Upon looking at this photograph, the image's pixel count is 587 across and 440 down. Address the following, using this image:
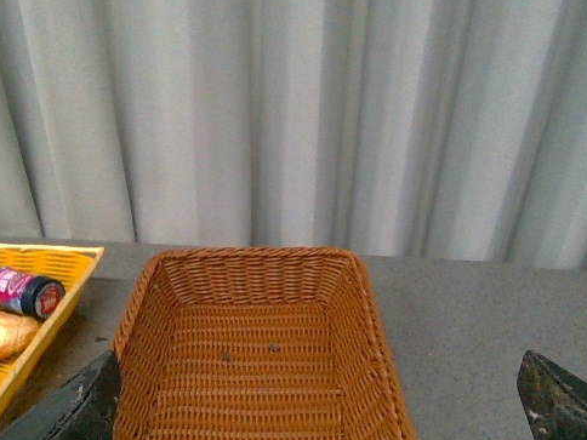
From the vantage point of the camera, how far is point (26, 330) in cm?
47.0

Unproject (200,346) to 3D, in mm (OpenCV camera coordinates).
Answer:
(-96, 131, 489)

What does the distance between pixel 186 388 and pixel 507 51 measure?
1.706 ft

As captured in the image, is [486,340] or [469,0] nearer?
[486,340]

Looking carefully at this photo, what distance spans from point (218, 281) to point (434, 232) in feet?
1.12

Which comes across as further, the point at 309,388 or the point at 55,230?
the point at 55,230

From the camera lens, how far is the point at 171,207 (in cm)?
69.5

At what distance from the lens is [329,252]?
56.2 cm

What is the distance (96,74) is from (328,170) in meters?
0.32

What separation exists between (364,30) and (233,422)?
472 millimetres

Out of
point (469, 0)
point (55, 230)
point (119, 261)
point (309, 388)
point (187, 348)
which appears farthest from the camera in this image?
point (55, 230)

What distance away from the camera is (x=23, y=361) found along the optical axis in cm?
41.4

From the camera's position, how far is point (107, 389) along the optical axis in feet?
0.30

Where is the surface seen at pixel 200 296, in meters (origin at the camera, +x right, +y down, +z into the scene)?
(-0.109, 0.090, 0.558)

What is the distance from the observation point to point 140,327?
17.69 inches

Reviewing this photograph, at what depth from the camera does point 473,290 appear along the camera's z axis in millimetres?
635

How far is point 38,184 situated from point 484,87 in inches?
24.50

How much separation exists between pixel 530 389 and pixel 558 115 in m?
0.65

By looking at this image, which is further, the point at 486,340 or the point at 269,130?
the point at 269,130

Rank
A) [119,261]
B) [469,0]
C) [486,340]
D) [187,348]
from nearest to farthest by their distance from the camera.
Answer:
1. [187,348]
2. [486,340]
3. [469,0]
4. [119,261]

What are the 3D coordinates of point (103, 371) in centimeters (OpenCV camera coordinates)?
(-3.7, 3.0, 9.1)

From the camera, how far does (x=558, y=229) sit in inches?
26.90

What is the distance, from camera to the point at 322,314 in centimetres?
54.6
